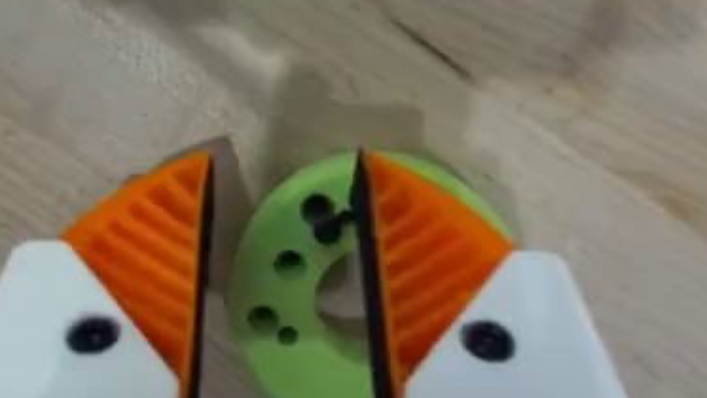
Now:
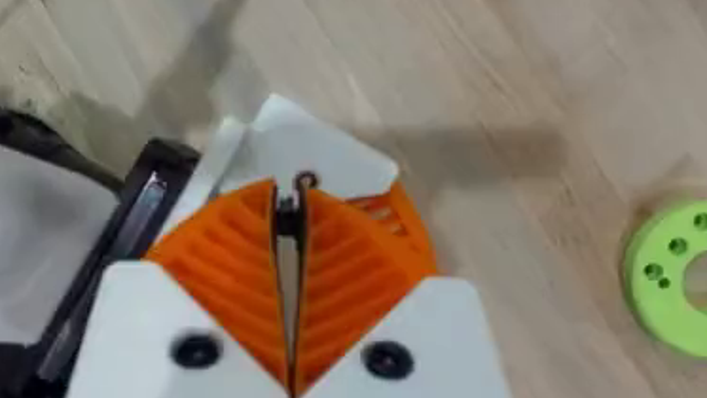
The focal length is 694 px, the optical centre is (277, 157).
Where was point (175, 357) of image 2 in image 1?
on the gripper
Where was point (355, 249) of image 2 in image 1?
on the gripper
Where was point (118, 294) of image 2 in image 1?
on the gripper
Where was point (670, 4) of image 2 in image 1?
out of view
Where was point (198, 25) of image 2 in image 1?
out of view
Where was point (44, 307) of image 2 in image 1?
out of view
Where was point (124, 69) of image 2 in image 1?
out of view
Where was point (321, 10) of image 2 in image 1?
out of view
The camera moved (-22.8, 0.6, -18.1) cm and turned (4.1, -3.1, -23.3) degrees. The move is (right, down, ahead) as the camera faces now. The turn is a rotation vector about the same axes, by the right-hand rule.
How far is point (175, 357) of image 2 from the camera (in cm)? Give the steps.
Same point in image 1: it moves with the camera, so can't triangulate
Depth by eye ≈ 13.3 cm
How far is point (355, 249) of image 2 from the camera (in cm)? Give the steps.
Same point in image 1: it moves with the camera, so can't triangulate
Depth by eye ≈ 16.5 cm
